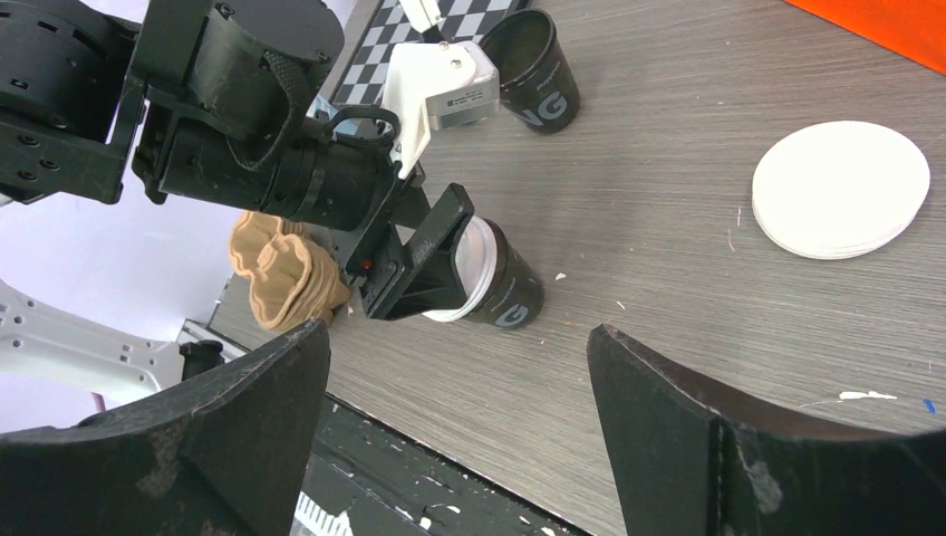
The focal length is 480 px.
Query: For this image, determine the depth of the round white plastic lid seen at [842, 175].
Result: That's 31.0 cm.
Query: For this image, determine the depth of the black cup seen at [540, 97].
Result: That's 45.4 cm.
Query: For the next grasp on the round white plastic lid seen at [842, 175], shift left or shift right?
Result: Hmm, right.
